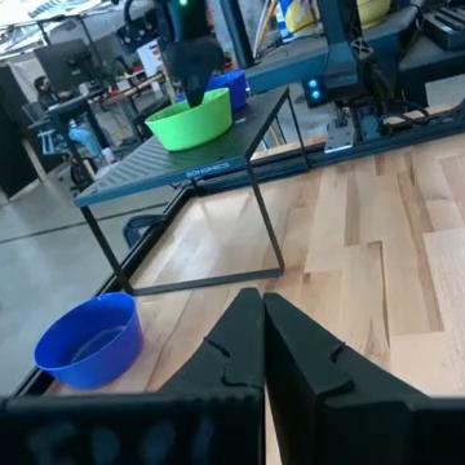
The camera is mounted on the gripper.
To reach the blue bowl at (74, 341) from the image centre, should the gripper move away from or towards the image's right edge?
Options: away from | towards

away from

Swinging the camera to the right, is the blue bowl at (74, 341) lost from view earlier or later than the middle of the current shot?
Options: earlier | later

earlier

